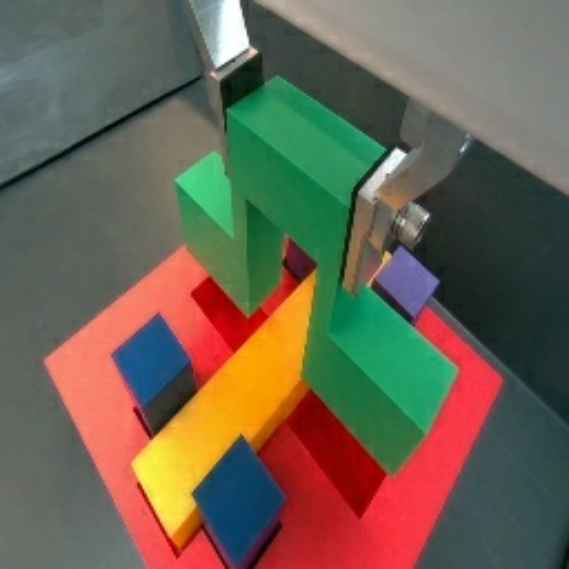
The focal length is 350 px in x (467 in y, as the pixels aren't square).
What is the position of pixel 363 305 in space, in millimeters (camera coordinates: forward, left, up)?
(158, -39, -7)

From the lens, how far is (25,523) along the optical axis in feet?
0.77

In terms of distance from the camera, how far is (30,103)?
378 mm

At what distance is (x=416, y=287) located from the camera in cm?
21.3

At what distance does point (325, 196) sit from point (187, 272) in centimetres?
18.1

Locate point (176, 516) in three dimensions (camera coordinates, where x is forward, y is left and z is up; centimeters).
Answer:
(17.2, 5.1, -8.7)

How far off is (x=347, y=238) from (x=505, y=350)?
27.4cm

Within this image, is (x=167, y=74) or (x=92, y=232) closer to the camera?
(x=92, y=232)

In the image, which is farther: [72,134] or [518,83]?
[72,134]

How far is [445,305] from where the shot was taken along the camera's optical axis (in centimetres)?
34.1

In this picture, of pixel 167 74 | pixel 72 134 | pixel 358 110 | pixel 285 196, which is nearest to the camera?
pixel 285 196

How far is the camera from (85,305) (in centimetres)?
31.3

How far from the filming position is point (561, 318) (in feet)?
0.90

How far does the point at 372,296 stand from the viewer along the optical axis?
0.16 metres

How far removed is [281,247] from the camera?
0.637 ft

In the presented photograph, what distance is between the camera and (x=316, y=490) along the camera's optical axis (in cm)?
20.8

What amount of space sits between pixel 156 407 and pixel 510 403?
0.29 meters

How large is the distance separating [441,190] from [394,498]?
0.21 metres

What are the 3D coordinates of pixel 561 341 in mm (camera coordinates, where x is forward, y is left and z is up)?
(280, -231, -35)

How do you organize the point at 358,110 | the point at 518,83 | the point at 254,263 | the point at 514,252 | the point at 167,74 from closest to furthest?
the point at 518,83
the point at 254,263
the point at 514,252
the point at 358,110
the point at 167,74

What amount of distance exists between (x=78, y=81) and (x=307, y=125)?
15.35 inches

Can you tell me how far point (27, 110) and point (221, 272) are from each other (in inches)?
12.85

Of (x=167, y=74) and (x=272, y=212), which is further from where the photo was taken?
(x=167, y=74)
